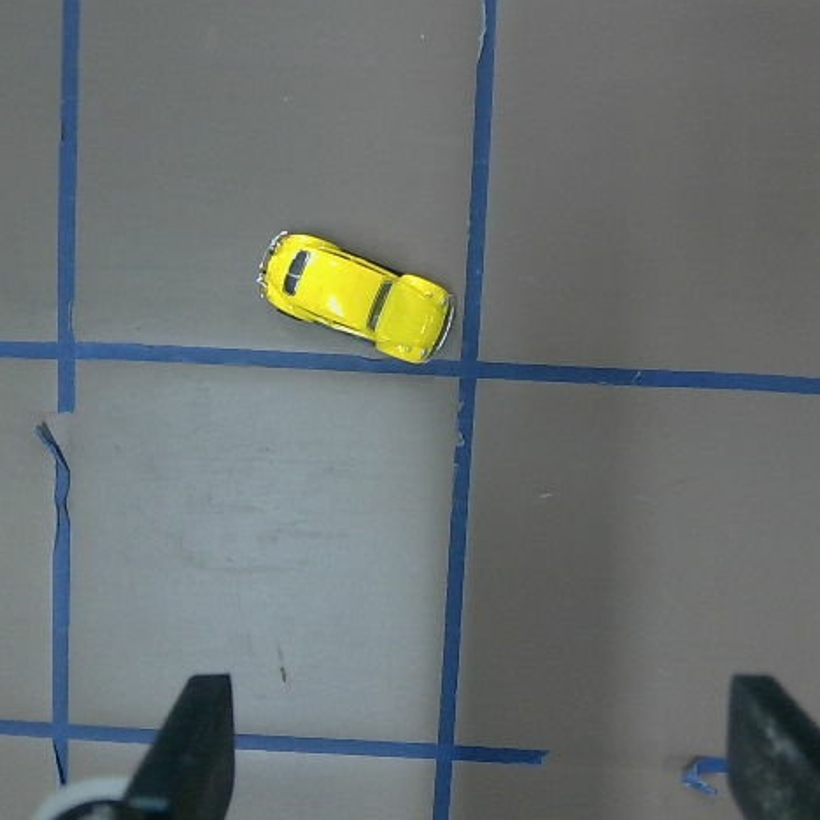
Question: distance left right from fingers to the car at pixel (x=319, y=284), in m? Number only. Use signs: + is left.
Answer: 0.063

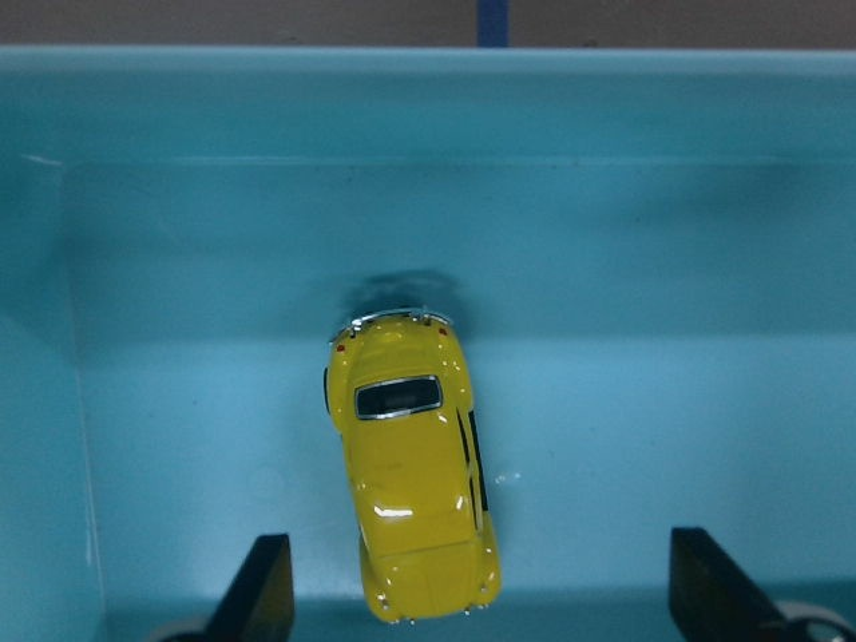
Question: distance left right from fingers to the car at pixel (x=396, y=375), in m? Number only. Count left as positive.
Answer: 0.022

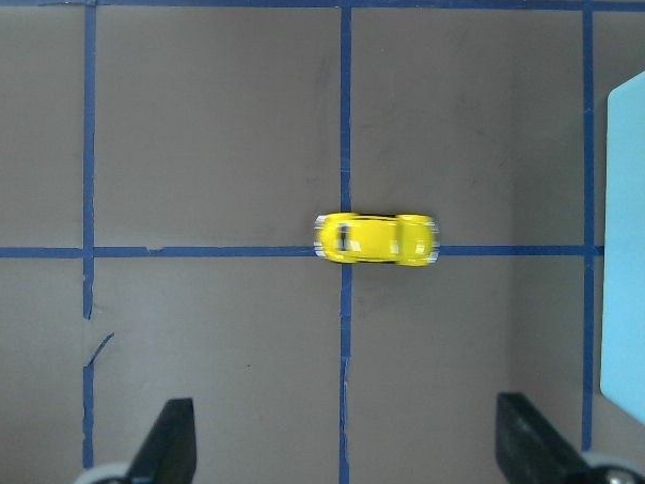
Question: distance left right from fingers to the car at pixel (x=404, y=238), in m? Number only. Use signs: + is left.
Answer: -0.076

